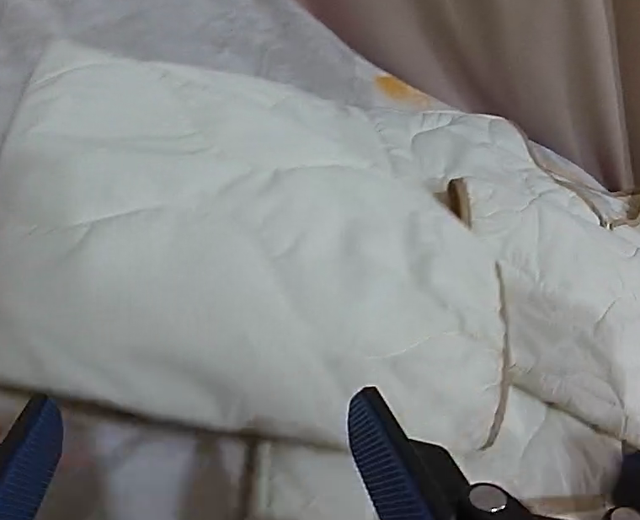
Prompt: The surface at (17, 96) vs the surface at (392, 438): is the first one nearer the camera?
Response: No

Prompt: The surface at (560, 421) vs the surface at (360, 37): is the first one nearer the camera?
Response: Yes

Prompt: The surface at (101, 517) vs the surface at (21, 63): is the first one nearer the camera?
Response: Yes

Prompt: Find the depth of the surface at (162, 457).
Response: Roughly 195 mm

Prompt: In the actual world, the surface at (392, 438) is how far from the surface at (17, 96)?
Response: Roughly 318 mm

